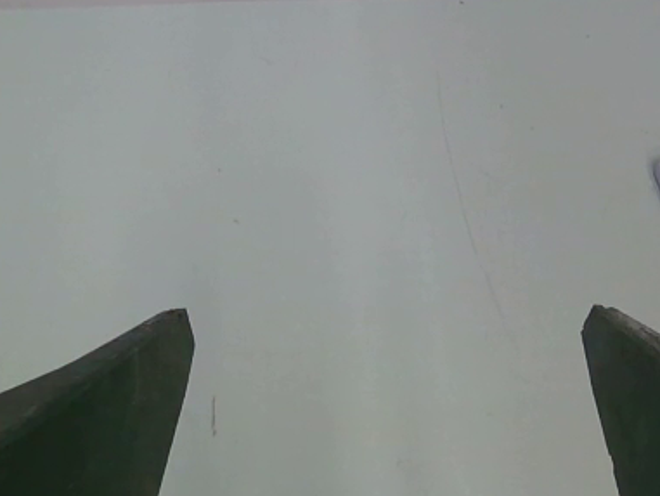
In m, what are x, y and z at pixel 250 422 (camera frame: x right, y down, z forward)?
(-0.050, 0.112, 0.446)

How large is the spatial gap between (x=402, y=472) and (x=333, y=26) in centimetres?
39.7

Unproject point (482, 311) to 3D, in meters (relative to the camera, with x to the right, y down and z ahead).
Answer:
(0.109, 0.045, 0.476)

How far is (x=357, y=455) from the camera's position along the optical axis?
0.433m

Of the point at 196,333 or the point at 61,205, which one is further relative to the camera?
the point at 61,205

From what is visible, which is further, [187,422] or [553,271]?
[553,271]

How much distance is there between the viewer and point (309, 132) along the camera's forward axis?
1.837 ft

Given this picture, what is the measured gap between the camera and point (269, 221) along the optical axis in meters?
0.521

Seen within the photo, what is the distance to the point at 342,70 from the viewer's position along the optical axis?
0.592 meters

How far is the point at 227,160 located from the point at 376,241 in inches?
5.52

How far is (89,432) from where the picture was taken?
104 mm

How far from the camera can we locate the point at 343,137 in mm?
556

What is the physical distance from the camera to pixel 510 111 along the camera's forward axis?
22.17 inches

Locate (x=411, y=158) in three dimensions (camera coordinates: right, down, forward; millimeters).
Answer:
(66, -72, 543)

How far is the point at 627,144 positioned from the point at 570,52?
4.33 inches

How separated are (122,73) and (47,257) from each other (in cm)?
18.2

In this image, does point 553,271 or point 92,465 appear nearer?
point 92,465

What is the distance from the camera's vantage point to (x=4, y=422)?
90 mm

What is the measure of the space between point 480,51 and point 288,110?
0.184 metres

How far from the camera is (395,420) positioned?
442mm

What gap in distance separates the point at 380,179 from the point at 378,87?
0.096m

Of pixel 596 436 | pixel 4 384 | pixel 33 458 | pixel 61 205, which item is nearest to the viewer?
pixel 33 458

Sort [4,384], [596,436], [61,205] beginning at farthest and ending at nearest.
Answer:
1. [61,205]
2. [4,384]
3. [596,436]
